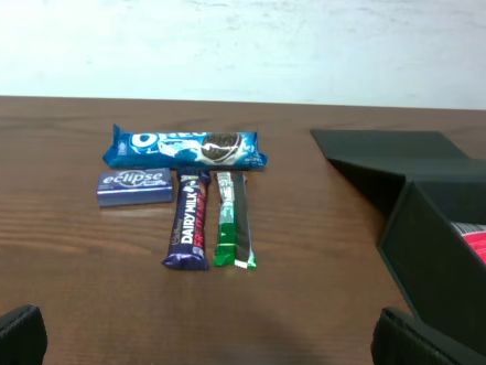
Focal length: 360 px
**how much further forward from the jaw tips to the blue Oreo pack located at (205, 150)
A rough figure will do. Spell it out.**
Thirty-two centimetres.

